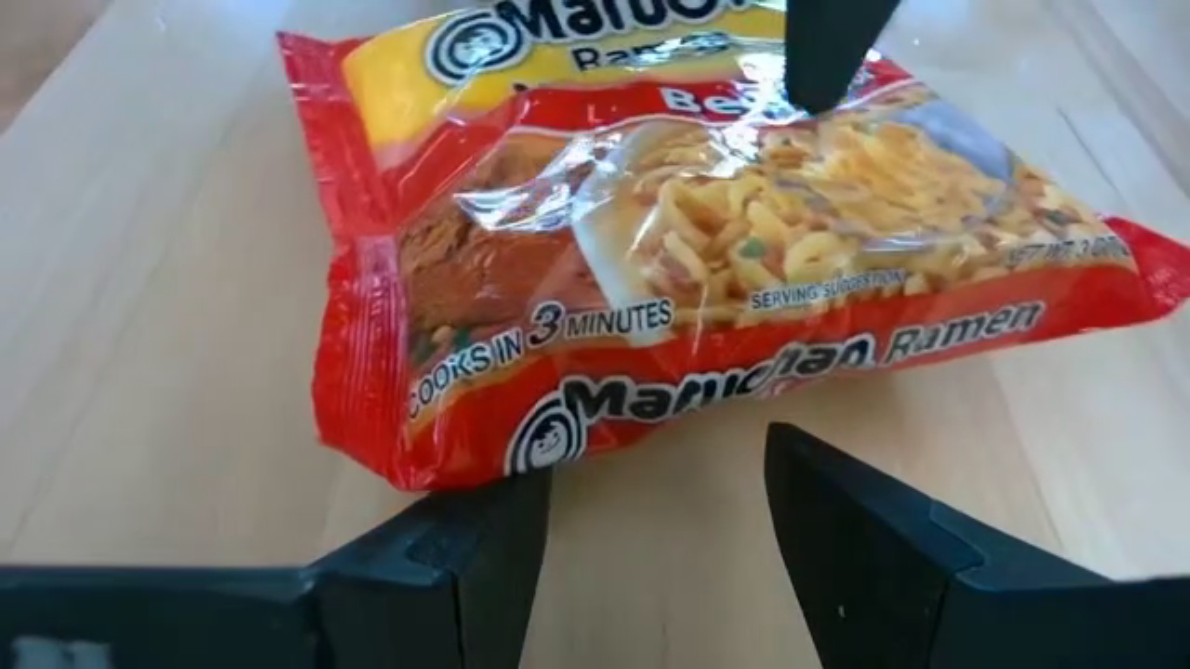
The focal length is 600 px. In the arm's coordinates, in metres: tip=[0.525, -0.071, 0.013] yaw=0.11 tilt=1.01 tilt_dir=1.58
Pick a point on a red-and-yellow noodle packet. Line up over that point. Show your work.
Red-and-yellow noodle packet: pixel (638, 248)
Spot straight below the gripper: (655, 444)
Offset right in the image ≈ -0.010 m
Offset up in the image ≈ 0.013 m
Image right, in the arm's axes = (cos(yaw), sin(yaw)) = (cos(0.11), sin(0.11)) = (0.994, 0.110)
Image up, in the arm's axes = (-sin(yaw), cos(yaw)) = (-0.110, 0.994)
Move = offset right × image right + offset up × image up = -0.010 × (0.994, 0.110) + 0.013 × (-0.110, 0.994) = (-0.011, 0.012) m
New position = tip + move = (0.525, -0.071) + (-0.011, 0.012) = (0.514, -0.059) m
Length of the move = √((-0.011)² + 0.012²) = 0.016 m
Lined up already (within 0.02 m)? 0.016 < 0.02, so yes
